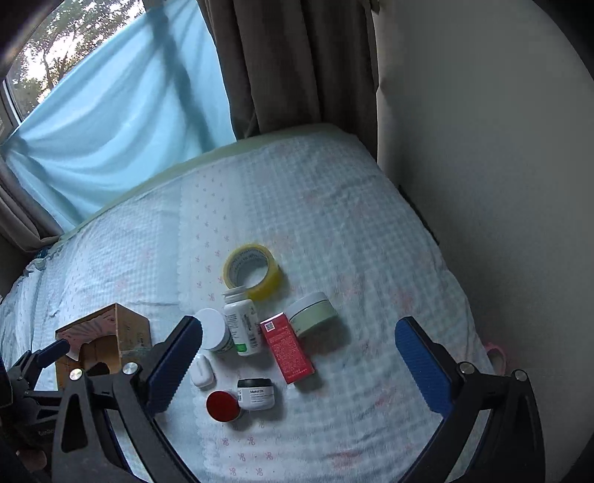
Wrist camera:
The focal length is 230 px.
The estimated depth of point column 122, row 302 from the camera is 42.1 centimetres.
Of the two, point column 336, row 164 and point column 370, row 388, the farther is point column 336, row 164.
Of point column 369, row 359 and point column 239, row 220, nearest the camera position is point column 369, row 359.
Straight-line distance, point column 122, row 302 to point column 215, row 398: 34.5 centimetres.
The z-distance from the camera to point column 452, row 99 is 31.5 centimetres.
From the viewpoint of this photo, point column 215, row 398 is 27.8 centimetres away.
